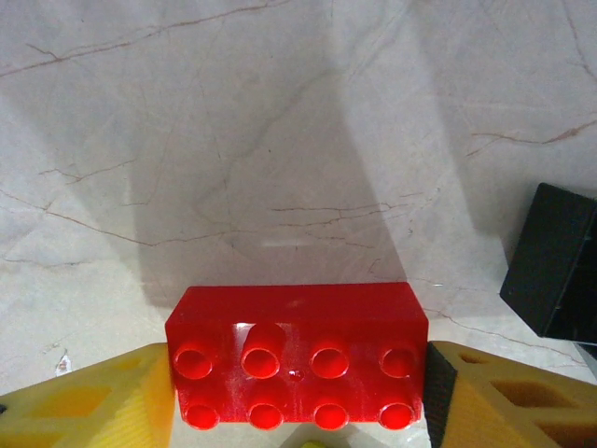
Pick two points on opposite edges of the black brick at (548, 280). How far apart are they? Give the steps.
True size: about 3.5 cm
Edges: (548, 185), (548, 337)
Size in the image = 337 - 185 = 152 px
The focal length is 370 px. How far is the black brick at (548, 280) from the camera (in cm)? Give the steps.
Depth = focal length * true size / size in the image = 370 * 3.5 / 152 = 8.5 cm
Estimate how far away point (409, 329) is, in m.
0.09
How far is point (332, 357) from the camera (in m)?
0.09
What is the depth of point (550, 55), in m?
0.08
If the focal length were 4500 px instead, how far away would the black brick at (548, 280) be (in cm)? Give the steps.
Depth = focal length * true size / size in the image = 4500 * 3.5 / 152 = 103.6 cm
